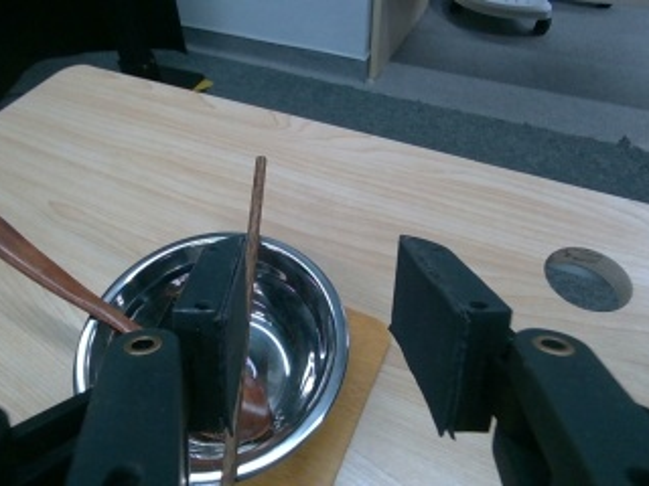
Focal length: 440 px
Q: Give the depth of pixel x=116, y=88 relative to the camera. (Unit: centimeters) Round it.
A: 45 cm
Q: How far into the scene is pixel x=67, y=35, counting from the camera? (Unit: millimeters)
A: 1262 mm
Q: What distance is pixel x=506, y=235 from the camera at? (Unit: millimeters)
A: 318 mm
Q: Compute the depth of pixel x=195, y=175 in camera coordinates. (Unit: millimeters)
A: 362 mm
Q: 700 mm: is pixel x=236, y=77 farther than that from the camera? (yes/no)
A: yes
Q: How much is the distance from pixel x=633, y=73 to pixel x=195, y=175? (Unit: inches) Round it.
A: 64 in
